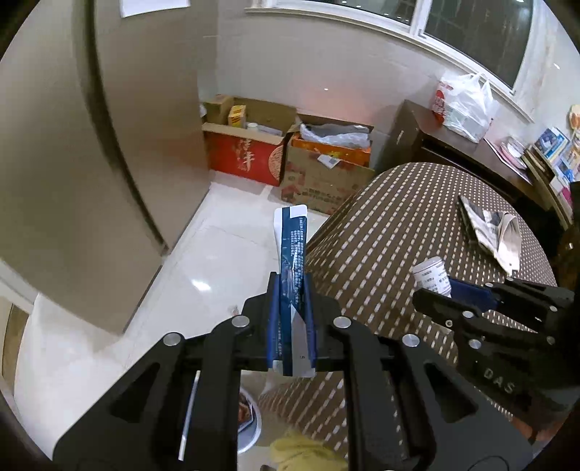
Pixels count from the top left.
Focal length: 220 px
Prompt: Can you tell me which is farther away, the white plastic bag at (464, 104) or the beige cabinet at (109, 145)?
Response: The white plastic bag.

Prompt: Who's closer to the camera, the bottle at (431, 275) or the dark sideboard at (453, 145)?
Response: The bottle.

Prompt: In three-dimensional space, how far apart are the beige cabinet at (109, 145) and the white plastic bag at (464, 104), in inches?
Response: 49.1 in.

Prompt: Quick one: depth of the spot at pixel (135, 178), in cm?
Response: 57.9 cm.

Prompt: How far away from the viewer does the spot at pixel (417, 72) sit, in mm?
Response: 741 mm.

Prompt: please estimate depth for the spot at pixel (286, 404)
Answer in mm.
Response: 159 mm.

